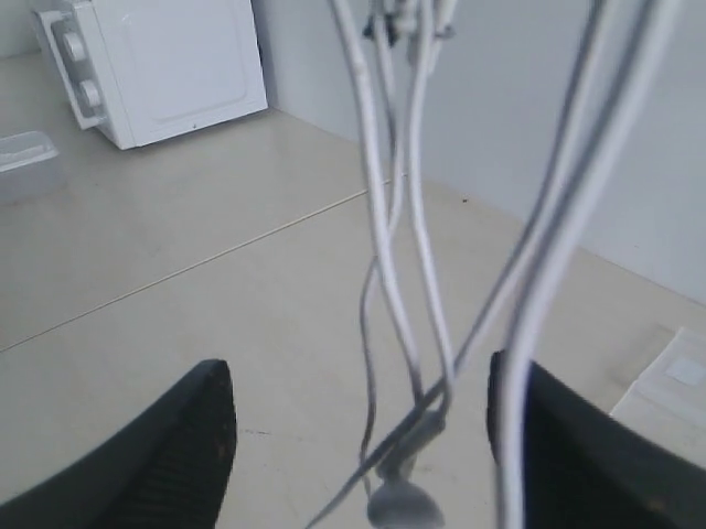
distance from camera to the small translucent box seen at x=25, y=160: 84.2 cm
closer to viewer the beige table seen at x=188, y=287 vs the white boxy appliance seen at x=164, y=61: the beige table
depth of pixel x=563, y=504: 8.3 cm
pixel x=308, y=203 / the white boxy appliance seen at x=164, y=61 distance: 38.4 cm
